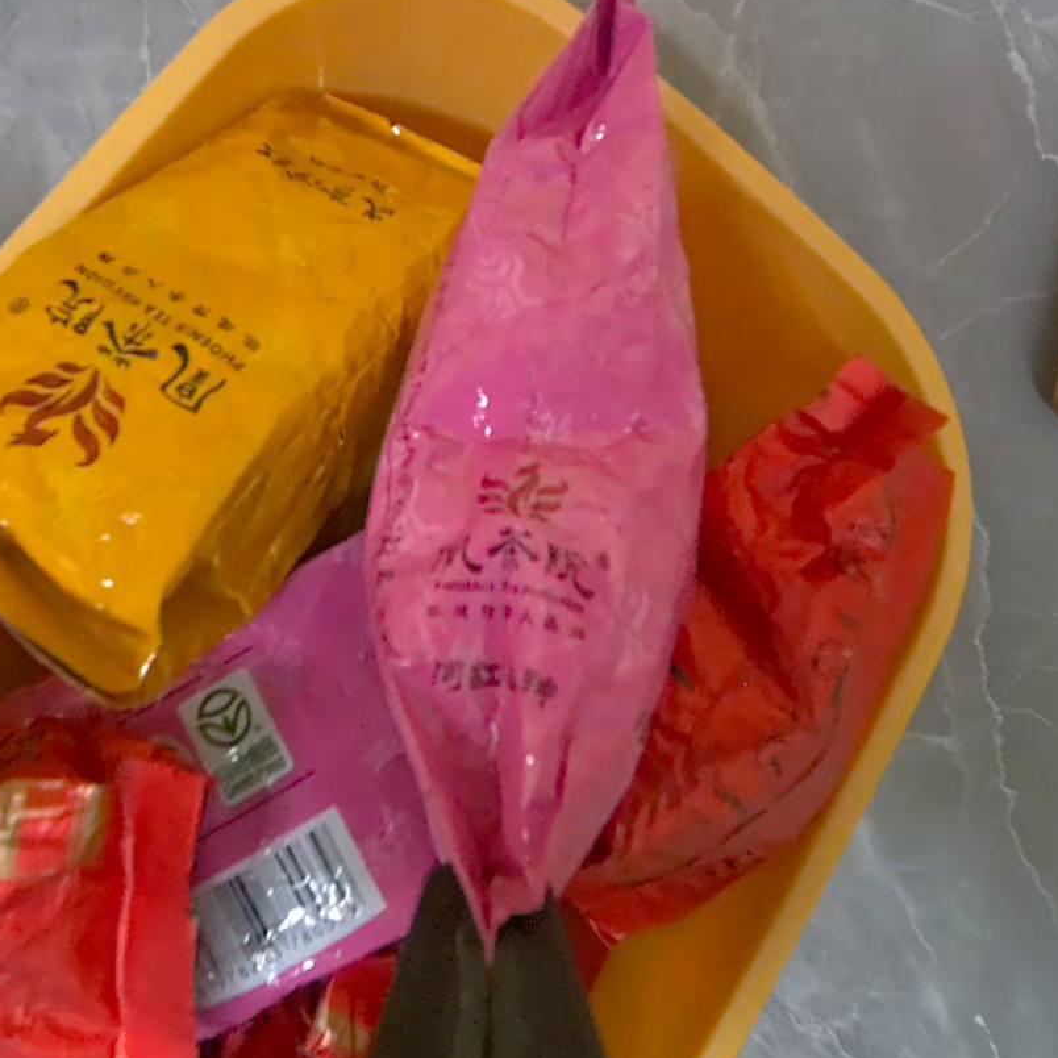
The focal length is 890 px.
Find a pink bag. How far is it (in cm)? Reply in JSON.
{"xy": [542, 459], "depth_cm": 9.9}
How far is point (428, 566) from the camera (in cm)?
9.4
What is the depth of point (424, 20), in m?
0.162
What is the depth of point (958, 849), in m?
0.226
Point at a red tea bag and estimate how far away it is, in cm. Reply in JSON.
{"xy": [832, 498], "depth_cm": 12.8}
